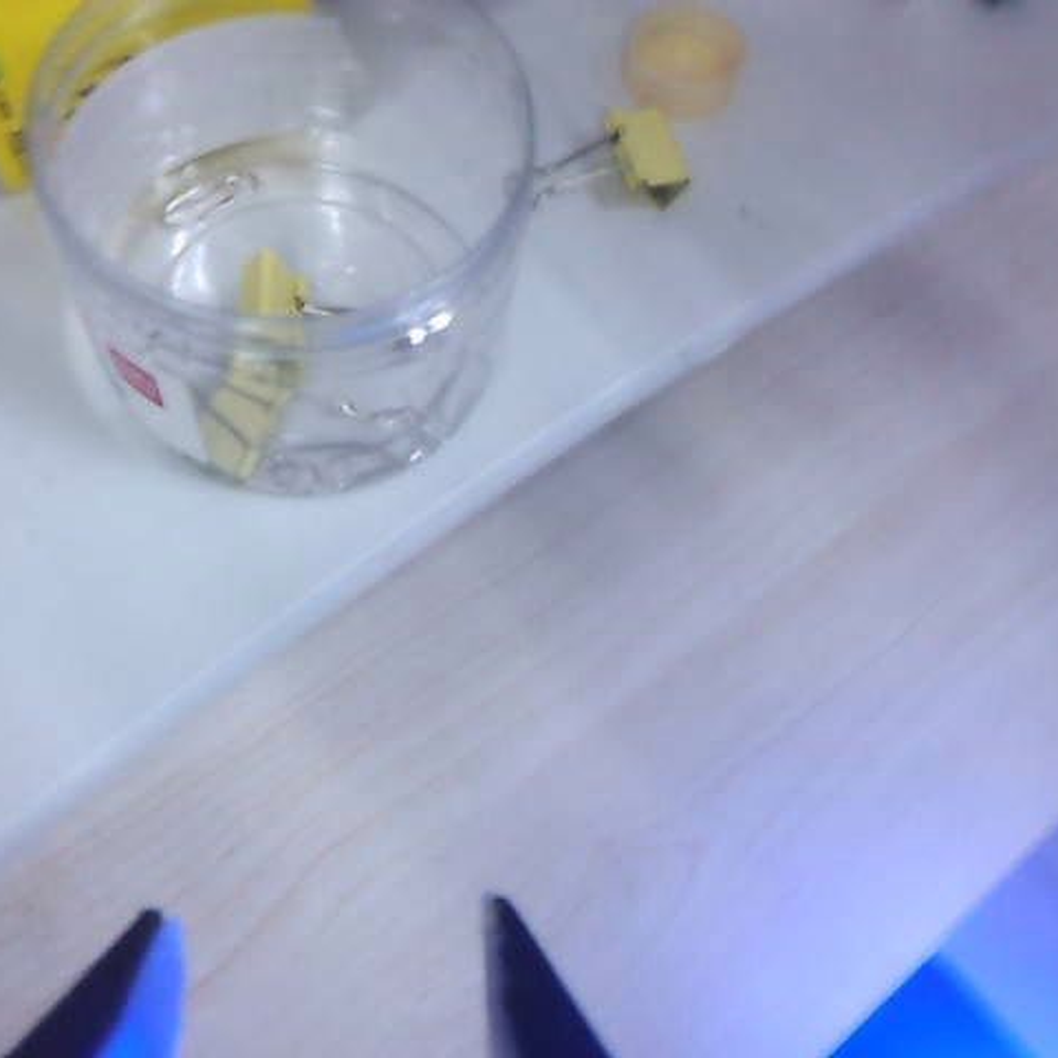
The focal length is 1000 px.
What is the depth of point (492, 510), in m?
0.299
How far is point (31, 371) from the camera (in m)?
0.243
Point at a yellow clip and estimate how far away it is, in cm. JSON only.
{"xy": [653, 164], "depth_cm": 26.4}
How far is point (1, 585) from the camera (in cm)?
22.2
